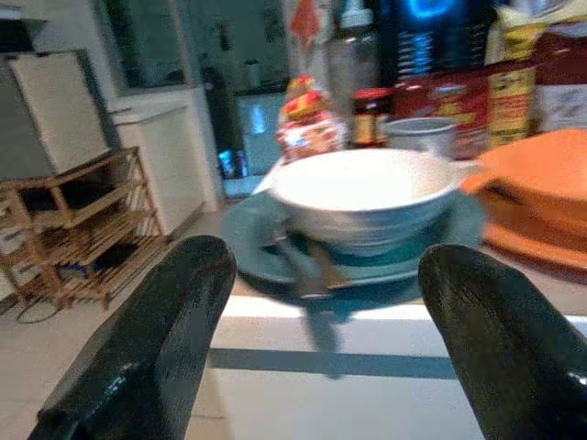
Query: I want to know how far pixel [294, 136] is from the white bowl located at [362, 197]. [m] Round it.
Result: 0.24m.
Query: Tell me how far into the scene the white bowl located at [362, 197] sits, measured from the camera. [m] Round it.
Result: 0.37m.
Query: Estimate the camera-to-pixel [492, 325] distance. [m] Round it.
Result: 0.07m.
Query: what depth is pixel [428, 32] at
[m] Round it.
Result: 0.67m.
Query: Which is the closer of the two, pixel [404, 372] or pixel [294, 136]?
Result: Pixel [404, 372].
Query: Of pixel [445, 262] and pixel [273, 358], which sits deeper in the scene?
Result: Pixel [273, 358].
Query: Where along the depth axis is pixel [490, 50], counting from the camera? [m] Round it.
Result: 0.64m.
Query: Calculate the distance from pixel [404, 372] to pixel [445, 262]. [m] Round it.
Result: 0.23m.
